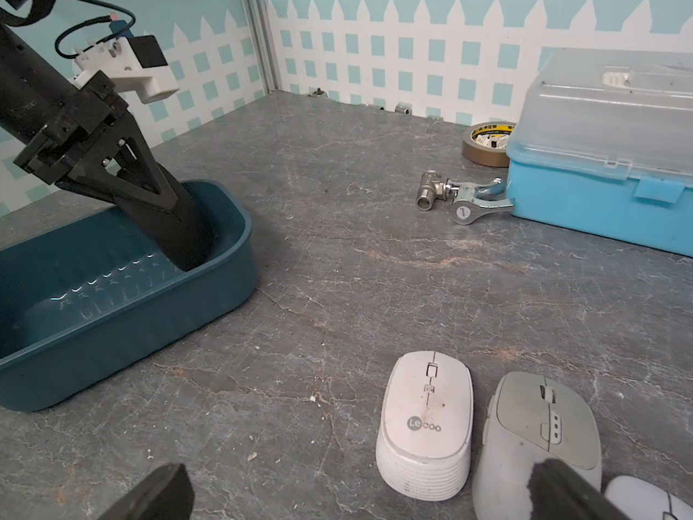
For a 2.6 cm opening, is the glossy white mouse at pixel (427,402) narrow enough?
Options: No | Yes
No
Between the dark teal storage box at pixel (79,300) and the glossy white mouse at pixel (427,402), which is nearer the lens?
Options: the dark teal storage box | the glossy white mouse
the glossy white mouse
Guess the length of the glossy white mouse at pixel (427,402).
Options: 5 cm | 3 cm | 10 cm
10 cm
